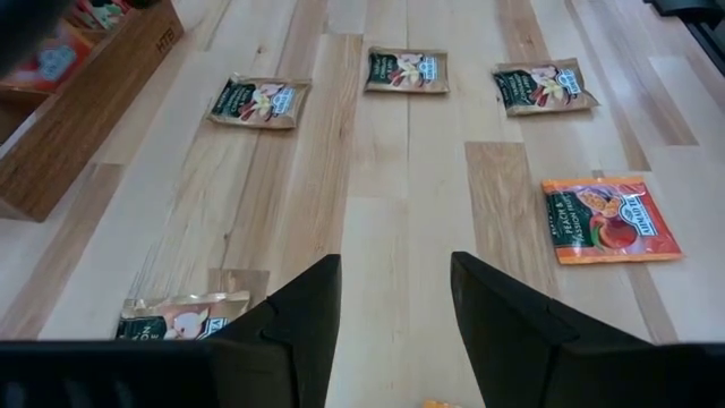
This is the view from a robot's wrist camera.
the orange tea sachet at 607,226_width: 7.4 cm
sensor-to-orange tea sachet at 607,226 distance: 23.7 cm
